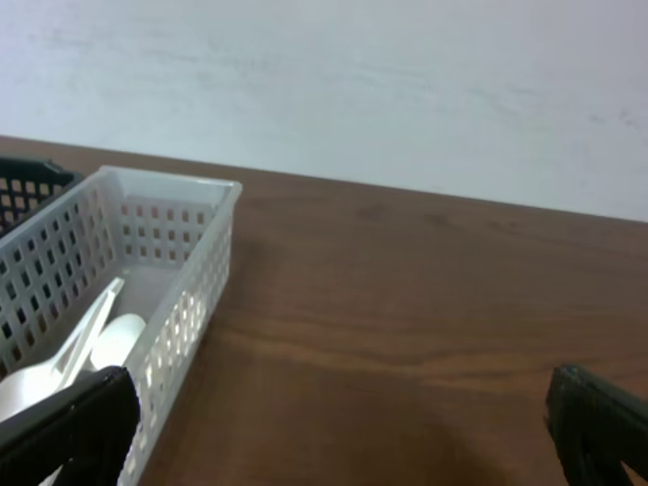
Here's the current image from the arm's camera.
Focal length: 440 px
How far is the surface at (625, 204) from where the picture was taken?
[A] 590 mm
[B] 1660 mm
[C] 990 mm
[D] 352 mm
[A]
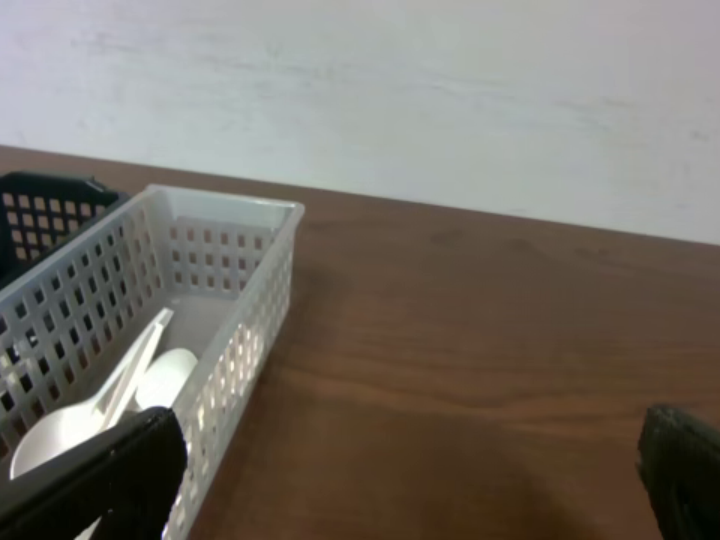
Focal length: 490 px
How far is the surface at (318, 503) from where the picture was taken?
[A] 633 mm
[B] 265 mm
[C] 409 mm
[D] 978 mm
[B]
